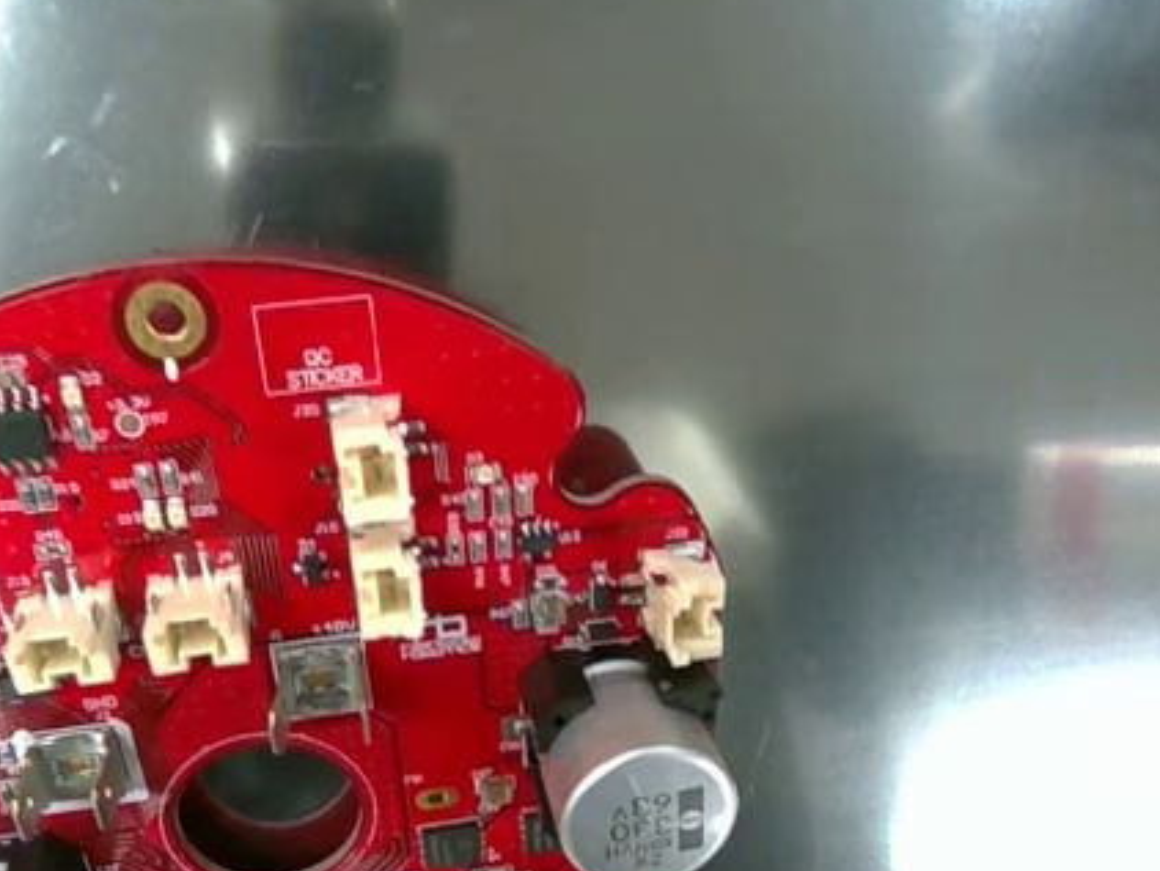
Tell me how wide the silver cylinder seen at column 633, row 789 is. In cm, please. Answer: 1.7 cm
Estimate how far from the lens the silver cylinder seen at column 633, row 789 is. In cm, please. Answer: 9.1 cm
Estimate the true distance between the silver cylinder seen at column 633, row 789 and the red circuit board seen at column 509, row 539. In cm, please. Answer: 2.4 cm
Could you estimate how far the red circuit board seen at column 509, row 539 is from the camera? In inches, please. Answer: 3.8 in
